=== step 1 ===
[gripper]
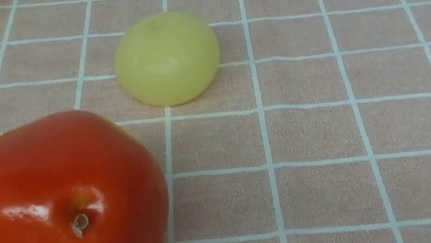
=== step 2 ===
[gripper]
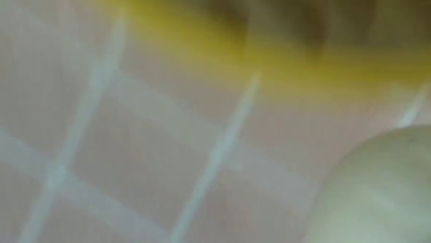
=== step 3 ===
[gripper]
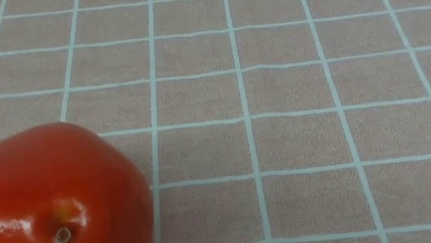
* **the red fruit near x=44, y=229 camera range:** 207 mm
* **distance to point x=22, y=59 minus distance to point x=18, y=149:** 156 mm
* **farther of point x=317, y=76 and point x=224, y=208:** point x=317, y=76
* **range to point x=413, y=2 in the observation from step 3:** 398 mm
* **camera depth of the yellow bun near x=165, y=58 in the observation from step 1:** 321 mm
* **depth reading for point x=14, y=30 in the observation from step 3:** 408 mm
